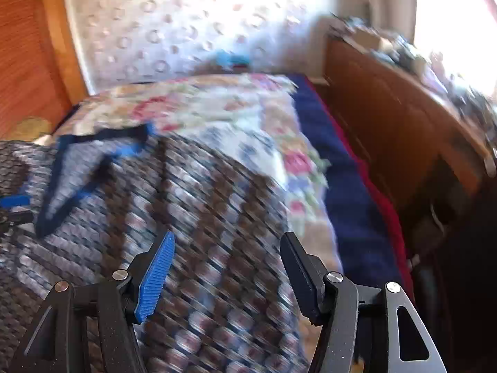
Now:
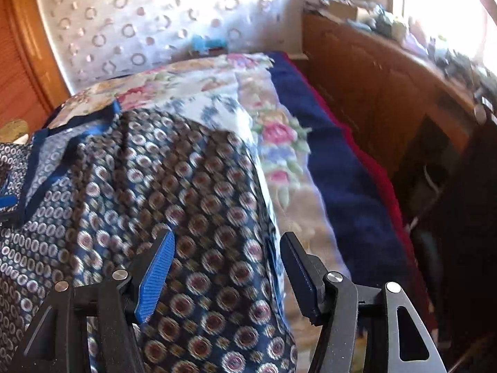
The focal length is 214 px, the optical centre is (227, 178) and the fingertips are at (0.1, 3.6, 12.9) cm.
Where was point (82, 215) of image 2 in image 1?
[123, 246]
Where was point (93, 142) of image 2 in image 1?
[129, 166]
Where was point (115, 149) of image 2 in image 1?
[155, 179]
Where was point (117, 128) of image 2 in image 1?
[154, 154]
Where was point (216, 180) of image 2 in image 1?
[256, 225]
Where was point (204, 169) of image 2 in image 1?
[245, 213]
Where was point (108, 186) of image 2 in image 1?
[150, 219]
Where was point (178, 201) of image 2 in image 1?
[220, 242]
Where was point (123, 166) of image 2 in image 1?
[163, 199]
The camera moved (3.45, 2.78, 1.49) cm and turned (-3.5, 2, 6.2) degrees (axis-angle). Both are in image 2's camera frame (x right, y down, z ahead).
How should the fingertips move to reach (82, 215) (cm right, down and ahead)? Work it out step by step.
In image 1: (123, 246)
Lens distortion: too large to triangulate
Depth ≈ 15.2 cm
Right of the camera ≈ -12.5 cm
Down from the camera ≈ 3.2 cm
From the fingertips = (right, down, depth) − fingertips = (-12.5, 3.2, 15.2) − (0.1, 3.6, 12.9) = (-12.6, -0.4, 2.3) cm
Would the fingertips close on that exact spot? no
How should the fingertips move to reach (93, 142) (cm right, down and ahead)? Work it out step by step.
In image 1: (129, 166)
Lens distortion: too large to triangulate
Depth ≈ 22.6 cm
Right of the camera ≈ -16.6 cm
Down from the camera ≈ -4.5 cm
From the fingertips = (right, down, depth) − fingertips = (-16.6, -4.5, 22.6) − (0.1, 3.6, 12.9) = (-16.7, -8.1, 9.7) cm
Would the fingertips close on that exact spot? no
